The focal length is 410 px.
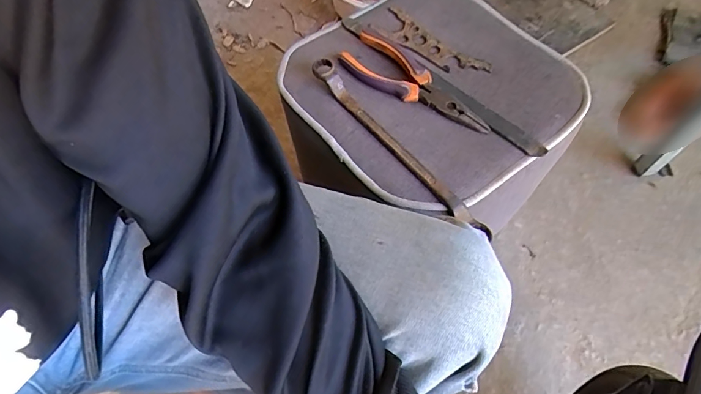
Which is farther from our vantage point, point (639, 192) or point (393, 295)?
point (639, 192)

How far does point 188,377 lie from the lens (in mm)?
340

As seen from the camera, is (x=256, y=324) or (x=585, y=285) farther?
(x=585, y=285)

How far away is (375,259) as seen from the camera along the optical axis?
0.914 ft

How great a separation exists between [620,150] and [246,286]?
0.74m

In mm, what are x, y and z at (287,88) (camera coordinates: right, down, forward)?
(-72, -123, 463)

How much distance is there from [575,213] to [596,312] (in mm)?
165

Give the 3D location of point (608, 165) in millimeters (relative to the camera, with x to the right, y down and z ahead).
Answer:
(462, -56, 732)

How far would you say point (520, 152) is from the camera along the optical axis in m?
0.41

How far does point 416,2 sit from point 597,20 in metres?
0.56

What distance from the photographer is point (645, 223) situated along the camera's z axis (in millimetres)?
687

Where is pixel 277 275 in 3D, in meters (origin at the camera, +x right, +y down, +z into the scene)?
(-0.041, 0.044, 0.229)

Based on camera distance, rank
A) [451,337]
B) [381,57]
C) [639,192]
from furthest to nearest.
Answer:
1. [639,192]
2. [381,57]
3. [451,337]

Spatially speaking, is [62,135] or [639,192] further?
[639,192]

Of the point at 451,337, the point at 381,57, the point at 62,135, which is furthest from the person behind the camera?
the point at 381,57

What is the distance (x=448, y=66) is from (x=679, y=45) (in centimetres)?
63.2

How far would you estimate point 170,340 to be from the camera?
332 mm

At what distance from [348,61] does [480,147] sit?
176 millimetres

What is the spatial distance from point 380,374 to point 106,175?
0.601 ft

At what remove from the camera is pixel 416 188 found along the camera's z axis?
0.40 meters

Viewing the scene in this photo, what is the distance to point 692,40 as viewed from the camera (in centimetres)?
78.8

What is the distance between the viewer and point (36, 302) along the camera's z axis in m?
0.21

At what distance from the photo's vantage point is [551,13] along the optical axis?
2.813 feet
